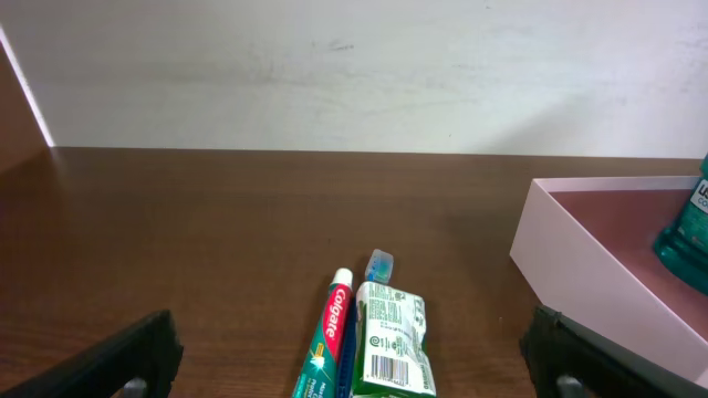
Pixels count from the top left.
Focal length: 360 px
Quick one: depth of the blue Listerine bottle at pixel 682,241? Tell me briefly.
0.349 m, roughly.
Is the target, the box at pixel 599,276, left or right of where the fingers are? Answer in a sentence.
I'd say right.
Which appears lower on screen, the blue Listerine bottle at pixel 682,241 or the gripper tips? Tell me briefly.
The gripper tips are lower in the picture.
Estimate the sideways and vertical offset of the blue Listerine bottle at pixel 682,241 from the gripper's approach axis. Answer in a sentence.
Go 0.321 m right and 0.118 m down.
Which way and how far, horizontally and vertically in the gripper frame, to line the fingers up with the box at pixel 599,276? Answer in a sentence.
Move 0.173 m right and 0.087 m down.
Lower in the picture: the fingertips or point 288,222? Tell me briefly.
The fingertips are lower in the picture.
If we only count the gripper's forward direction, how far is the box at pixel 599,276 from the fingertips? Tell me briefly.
Approx. 0.132 m.
